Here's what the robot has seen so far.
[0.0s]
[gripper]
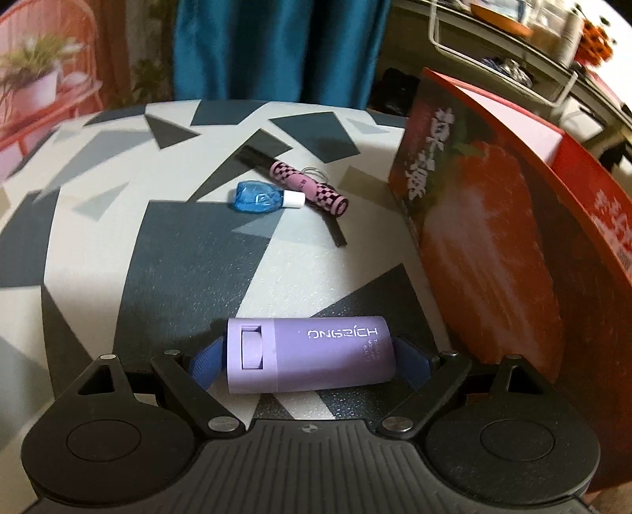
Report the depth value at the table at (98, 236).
~19.0 cm.

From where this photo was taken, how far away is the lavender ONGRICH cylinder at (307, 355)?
~13.3 cm.

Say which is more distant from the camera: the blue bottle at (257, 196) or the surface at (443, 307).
The blue bottle at (257, 196).

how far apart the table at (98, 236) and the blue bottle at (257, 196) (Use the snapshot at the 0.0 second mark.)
~13.3 cm.

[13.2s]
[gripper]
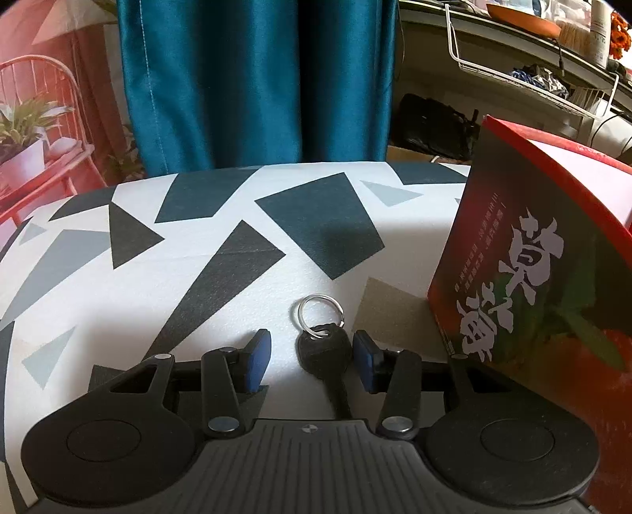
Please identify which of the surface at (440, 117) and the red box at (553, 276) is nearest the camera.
The red box at (553, 276).

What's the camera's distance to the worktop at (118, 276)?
~20.3 cm.

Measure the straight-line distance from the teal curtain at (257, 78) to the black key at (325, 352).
~27.9 cm.

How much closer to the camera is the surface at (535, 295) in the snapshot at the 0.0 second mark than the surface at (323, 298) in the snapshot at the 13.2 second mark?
8.4 cm.

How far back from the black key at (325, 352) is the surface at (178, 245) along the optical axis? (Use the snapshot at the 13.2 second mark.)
~6.9 cm.

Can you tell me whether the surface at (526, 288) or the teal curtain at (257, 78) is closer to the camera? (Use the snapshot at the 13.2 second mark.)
The surface at (526, 288).

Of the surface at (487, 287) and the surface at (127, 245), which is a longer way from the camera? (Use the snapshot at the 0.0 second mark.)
The surface at (127, 245).

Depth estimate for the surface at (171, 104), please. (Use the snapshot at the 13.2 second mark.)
~27.8 cm.

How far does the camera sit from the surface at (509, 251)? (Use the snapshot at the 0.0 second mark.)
~12.7 cm.

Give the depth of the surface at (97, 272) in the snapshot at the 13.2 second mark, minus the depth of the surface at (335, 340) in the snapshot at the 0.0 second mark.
6.7 cm.

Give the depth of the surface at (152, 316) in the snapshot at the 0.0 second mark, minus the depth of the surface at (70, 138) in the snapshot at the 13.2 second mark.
-36.2 cm.

